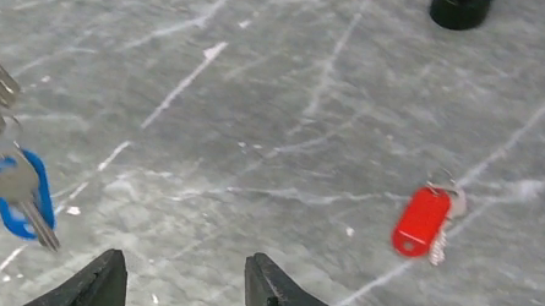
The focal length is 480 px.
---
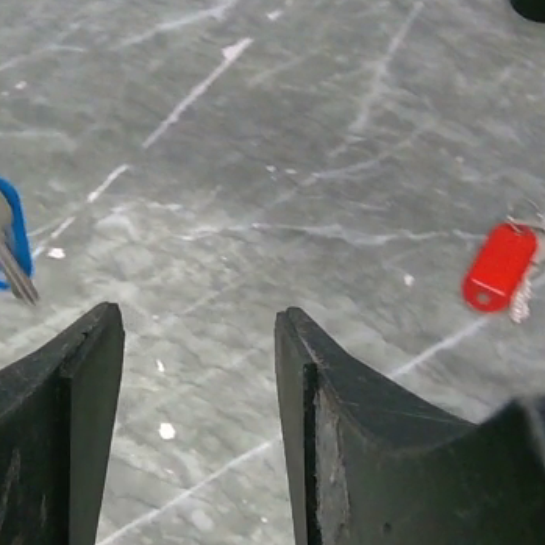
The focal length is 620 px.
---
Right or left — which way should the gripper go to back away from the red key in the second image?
Left
